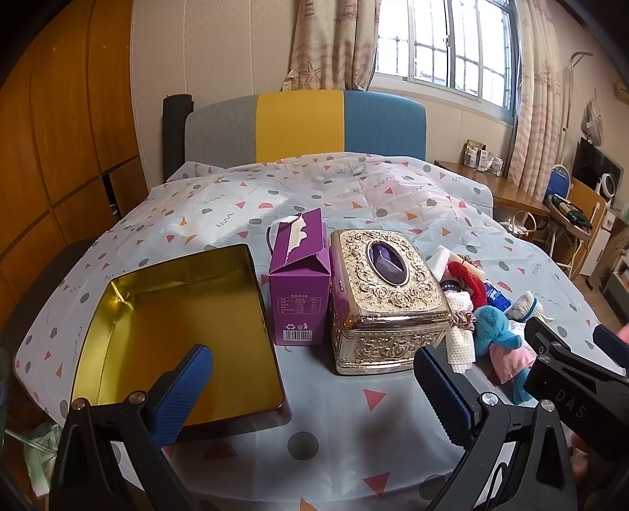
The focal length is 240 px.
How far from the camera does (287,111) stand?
2.823 feet

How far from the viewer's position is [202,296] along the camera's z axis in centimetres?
36.6

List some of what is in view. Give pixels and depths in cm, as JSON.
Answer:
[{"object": "open gold metal tin", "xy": [181, 335], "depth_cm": 30.5}, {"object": "ornate silver-gold tissue box", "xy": [387, 294], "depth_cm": 23.0}, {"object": "torn purple cardboard carton", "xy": [300, 281], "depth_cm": 23.3}]

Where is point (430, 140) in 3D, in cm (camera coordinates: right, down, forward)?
(67.7, -77.1, 111.8)

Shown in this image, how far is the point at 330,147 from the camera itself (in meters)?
0.924

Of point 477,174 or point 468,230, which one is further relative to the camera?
point 477,174

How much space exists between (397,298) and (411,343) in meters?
0.054

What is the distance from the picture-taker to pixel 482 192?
72.3cm

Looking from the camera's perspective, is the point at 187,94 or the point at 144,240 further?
the point at 187,94

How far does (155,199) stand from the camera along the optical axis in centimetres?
80.7

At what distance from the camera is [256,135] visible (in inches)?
35.72

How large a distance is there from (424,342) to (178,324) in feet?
1.098

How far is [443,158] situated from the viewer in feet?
3.857

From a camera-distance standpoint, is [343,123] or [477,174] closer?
[343,123]

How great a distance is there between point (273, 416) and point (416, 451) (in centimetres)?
15.6

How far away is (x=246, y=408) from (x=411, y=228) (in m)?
0.509

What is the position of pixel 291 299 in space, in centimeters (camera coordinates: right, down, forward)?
(-2.2, 2.6, 24.8)

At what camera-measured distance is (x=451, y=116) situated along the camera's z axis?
39.65 inches
